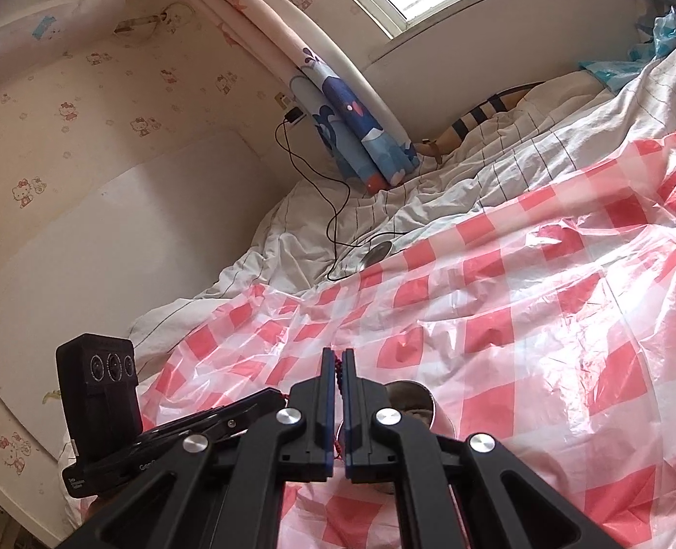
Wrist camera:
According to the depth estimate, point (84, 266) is 631 mm from the camera.
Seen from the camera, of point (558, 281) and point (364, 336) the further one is point (364, 336).
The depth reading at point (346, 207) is 861 mm.
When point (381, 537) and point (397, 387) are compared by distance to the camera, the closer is point (381, 537).
